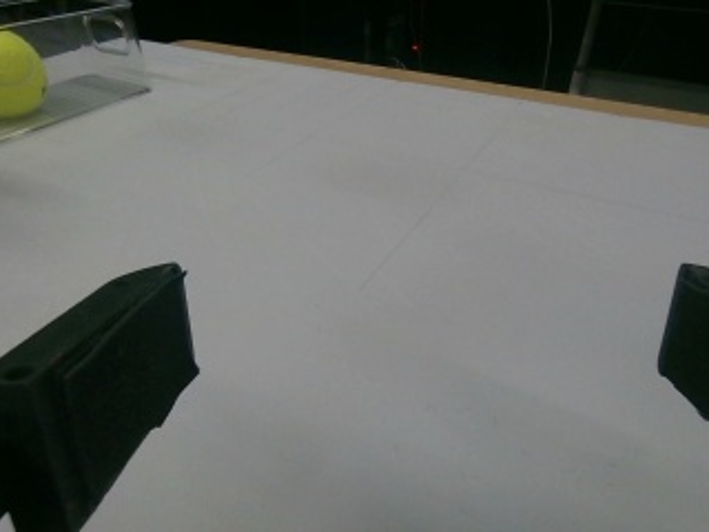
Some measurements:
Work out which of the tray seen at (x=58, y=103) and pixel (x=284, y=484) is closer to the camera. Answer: pixel (x=284, y=484)
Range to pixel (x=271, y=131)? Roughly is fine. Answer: ~37 centimetres
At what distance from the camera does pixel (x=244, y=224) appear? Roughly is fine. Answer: ~26 centimetres
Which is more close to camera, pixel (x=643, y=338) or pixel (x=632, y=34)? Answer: pixel (x=643, y=338)
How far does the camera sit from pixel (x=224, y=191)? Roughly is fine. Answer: ~29 centimetres
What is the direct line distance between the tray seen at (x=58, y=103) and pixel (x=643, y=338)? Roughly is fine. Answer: ~44 centimetres
